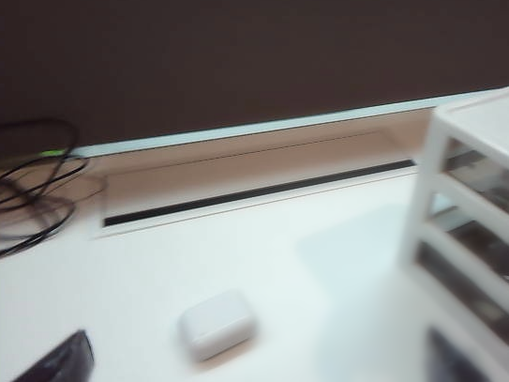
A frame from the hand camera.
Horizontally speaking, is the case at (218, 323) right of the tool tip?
no
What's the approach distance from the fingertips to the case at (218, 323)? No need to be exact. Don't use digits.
one hundred sixty-one millimetres
